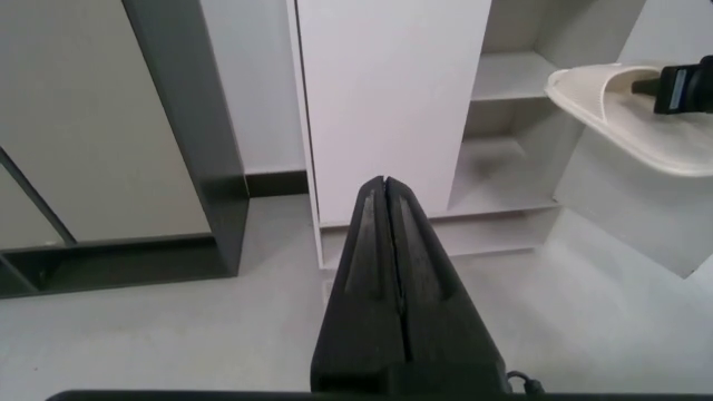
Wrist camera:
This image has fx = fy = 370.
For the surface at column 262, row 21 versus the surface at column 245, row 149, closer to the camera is the surface at column 262, row 21.
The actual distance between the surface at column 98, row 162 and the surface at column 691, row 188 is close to 90.1cm.
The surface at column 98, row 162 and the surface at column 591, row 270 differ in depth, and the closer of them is the surface at column 98, row 162.
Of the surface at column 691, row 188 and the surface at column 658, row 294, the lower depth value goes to the surface at column 691, row 188.
